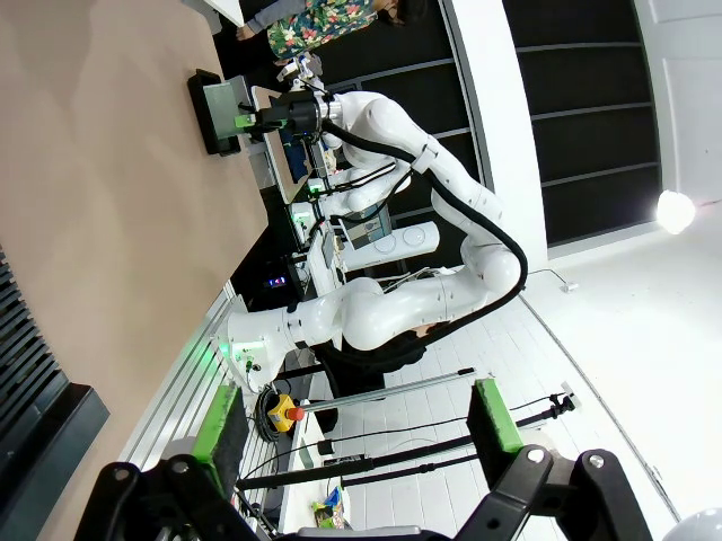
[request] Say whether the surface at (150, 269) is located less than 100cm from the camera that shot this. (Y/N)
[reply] Y
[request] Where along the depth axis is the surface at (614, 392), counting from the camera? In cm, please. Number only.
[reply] 269.9
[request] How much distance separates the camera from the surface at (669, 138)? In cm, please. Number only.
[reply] 427.1
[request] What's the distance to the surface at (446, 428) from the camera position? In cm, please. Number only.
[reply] 307.2
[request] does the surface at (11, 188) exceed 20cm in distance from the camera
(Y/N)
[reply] Y
